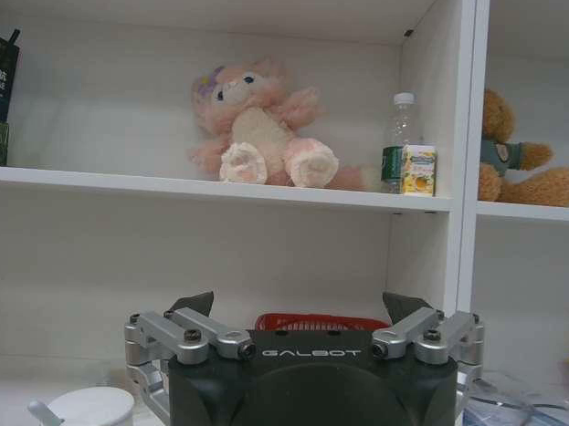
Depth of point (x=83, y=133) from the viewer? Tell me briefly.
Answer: Approximately 702 mm.
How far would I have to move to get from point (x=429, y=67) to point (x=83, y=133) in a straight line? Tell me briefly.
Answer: 652 mm or so.
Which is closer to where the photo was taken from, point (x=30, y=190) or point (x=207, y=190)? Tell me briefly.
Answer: Point (x=207, y=190), by the look of it.
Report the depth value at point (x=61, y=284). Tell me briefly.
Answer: It's about 696 mm away.
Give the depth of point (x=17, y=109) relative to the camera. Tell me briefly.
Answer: I'd estimate 699 mm.
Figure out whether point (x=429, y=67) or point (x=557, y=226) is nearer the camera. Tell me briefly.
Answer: Point (x=429, y=67) is closer to the camera.
